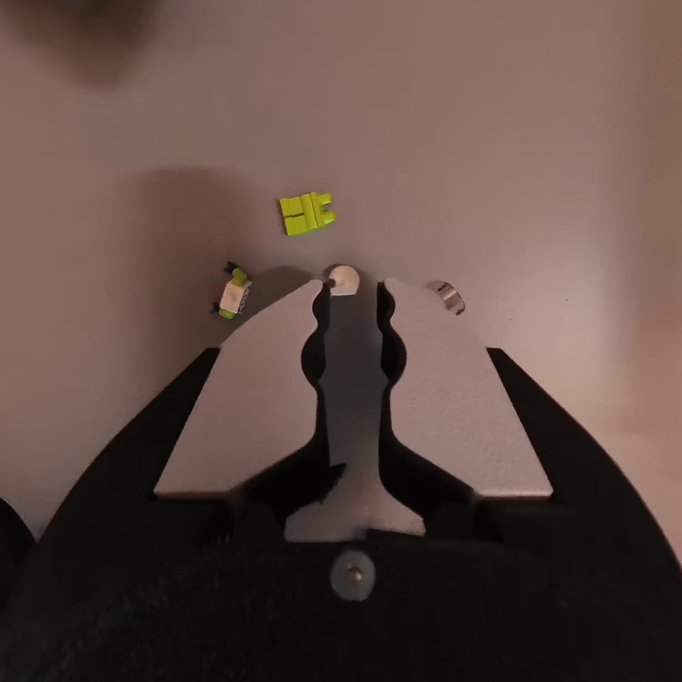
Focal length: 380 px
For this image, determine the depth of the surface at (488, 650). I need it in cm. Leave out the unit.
4.6

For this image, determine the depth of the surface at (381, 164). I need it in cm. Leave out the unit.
15.5

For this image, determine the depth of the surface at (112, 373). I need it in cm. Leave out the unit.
19.3

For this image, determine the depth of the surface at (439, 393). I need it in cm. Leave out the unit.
8.3

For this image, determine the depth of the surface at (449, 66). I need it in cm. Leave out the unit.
14.3

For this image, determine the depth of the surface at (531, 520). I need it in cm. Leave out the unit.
6.1

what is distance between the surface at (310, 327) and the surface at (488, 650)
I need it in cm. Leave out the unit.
7.3

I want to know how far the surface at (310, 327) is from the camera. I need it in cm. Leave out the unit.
10.2

